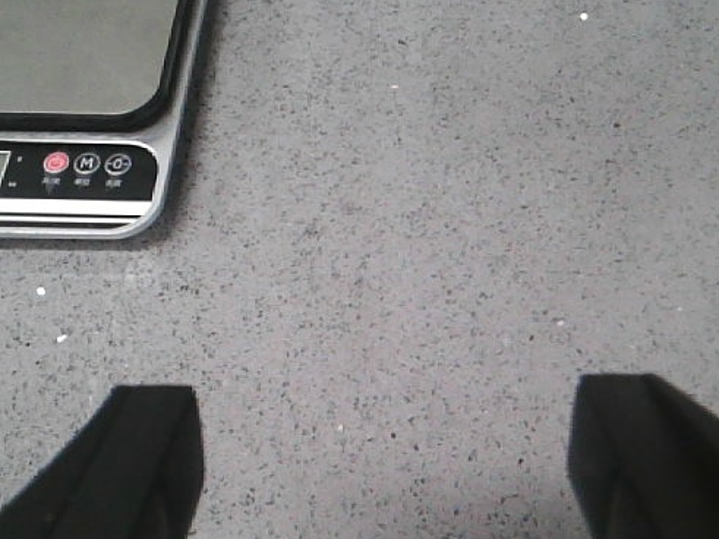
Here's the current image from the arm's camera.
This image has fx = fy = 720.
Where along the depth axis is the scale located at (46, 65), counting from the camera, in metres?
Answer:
About 0.355 m from the camera.
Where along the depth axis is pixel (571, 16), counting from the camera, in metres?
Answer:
About 0.414 m from the camera.
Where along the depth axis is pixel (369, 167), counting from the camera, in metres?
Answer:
About 0.366 m from the camera.
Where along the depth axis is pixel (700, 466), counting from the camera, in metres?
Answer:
About 0.086 m from the camera.
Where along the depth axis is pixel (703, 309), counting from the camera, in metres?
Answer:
About 0.324 m from the camera.
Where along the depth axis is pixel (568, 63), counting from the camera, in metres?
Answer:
About 0.397 m from the camera.
